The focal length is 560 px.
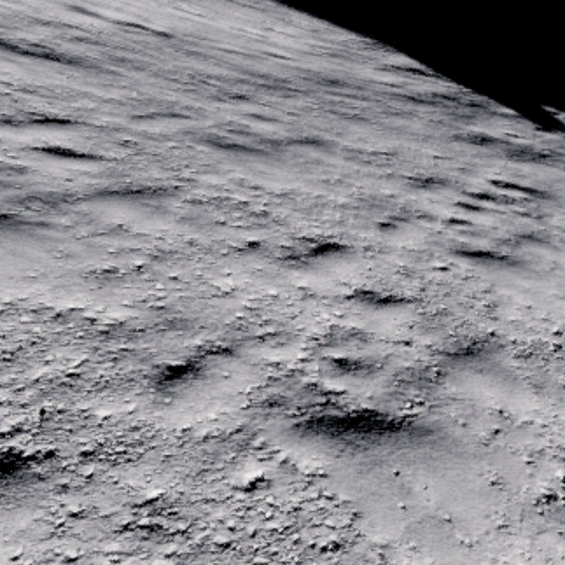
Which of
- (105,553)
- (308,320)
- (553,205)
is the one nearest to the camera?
(105,553)

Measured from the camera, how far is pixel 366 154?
401 inches

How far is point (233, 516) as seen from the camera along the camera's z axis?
334 centimetres

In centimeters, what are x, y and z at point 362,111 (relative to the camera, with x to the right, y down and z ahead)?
(190, -388, 1272)

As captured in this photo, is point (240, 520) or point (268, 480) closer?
point (240, 520)

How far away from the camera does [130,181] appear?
277 inches

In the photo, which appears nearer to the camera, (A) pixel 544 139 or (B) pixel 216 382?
(B) pixel 216 382

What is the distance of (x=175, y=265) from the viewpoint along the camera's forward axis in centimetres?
564

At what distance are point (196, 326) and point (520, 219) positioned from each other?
6.55 m

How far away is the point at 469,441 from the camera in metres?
4.19

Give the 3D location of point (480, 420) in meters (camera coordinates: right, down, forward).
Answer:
(1.66, 1.16, 4.42)

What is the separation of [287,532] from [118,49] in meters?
11.2

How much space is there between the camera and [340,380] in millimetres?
4568

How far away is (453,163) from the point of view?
1093 cm

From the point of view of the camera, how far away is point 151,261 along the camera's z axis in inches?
221

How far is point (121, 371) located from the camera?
425 centimetres

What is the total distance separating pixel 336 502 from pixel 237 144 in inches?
260

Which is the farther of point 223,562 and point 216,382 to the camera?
point 216,382

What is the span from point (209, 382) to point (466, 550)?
215cm

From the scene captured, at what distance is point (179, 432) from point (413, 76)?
16789 mm

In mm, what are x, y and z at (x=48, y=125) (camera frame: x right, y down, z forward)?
(-2880, -1996, 7972)

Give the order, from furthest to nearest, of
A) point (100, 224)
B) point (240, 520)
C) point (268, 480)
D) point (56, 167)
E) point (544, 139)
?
point (544, 139) > point (56, 167) > point (100, 224) > point (268, 480) > point (240, 520)

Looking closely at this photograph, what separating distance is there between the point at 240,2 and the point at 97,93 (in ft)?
48.4
